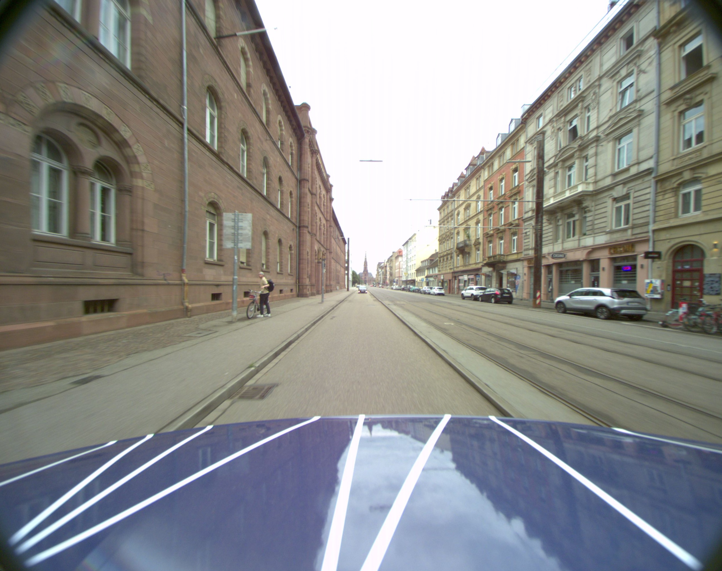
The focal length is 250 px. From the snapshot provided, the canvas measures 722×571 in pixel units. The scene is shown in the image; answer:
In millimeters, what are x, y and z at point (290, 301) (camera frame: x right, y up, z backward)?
(-5747, -1073, -20368)

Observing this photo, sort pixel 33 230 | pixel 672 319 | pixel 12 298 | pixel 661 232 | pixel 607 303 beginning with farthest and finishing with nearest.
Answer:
pixel 661 232 > pixel 607 303 > pixel 672 319 > pixel 33 230 > pixel 12 298

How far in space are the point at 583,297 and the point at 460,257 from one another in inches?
1218

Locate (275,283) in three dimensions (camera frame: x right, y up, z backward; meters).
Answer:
(-6.76, 0.40, -19.78)

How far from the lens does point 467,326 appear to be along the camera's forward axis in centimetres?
974

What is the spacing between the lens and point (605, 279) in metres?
17.2

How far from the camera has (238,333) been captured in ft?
25.3

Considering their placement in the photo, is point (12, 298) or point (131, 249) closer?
point (12, 298)

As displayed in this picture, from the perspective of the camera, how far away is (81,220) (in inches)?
253

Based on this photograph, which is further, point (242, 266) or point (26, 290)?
point (242, 266)

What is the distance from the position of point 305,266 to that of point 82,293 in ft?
66.0

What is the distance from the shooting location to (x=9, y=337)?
4.82 metres

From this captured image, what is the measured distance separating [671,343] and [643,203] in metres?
12.4

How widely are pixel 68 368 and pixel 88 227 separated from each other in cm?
463

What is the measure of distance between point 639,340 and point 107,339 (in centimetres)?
1515

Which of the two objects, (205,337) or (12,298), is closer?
(12,298)

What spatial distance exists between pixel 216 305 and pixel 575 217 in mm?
25321

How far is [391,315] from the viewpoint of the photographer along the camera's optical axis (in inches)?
520

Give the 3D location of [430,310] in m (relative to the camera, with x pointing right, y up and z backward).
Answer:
(4.18, -1.35, -15.63)

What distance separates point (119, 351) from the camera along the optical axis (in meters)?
5.41

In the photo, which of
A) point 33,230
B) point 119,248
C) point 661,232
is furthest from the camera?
point 661,232

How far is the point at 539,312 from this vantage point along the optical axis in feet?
51.5

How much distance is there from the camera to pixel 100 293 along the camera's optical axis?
6.54 metres
